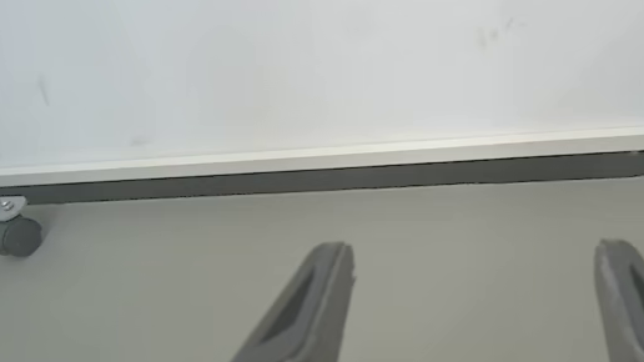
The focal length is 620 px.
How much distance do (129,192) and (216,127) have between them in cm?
20.5

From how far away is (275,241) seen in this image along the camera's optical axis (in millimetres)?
780

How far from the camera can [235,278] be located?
0.76 metres

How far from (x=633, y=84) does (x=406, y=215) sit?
30.0 centimetres

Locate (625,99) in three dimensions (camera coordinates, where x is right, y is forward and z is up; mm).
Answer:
(309, 587, 89)

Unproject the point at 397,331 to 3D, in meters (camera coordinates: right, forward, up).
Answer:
(0.074, 0.611, -0.151)

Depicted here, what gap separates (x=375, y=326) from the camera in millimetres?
625

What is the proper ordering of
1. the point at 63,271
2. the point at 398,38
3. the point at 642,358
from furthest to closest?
1. the point at 63,271
2. the point at 398,38
3. the point at 642,358

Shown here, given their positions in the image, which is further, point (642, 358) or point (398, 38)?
point (398, 38)

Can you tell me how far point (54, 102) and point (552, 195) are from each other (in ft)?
2.02

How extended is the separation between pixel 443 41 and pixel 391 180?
0.676ft

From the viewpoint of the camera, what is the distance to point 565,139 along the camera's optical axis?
0.63 metres

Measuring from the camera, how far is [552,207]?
65.6cm

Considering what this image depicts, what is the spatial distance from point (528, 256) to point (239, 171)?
387 millimetres

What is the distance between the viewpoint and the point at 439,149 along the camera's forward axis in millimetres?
697

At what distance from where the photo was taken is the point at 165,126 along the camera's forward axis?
2.719ft

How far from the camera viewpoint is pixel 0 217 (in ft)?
3.04

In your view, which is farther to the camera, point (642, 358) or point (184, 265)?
point (184, 265)

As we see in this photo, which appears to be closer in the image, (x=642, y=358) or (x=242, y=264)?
(x=642, y=358)

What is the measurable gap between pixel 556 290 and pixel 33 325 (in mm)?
618

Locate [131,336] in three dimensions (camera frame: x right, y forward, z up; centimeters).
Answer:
(-20.6, 74.3, -17.5)

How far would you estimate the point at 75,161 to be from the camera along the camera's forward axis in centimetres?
93.0

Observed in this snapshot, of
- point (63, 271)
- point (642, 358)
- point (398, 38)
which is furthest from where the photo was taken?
point (63, 271)
